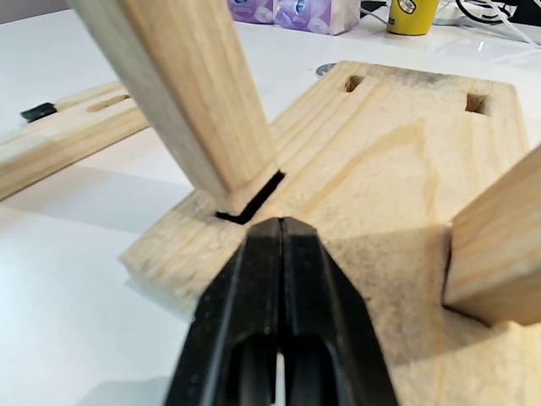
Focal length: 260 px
- the depth at the spot at pixel (481, 201), in mm?
- ~87 mm
- What's the distance to the spot at pixel (111, 292) from the camera position, in mm?
- ~113 mm
- please estimate depth for the spot at pixel (185, 271)
Give it in mm.
- ~95 mm
- Tell me the distance from the viewpoint to the spot at pixel (302, 170). Give it in mm.
- ~131 mm
- Tell me the distance from the viewpoint to the spot at pixel (263, 155). Give it in mm.
- ~113 mm
- Estimate how far from the lens the spot at pixel (385, 187) is. Give it in mm.
- ~119 mm
- how far apart the spot at pixel (263, 155) and the spot at pixel (111, 292)
Give it in mm.
- ~90 mm
- I need to know: is the spot at pixel (150, 295) over 50 mm from the camera? (yes/no)
- yes
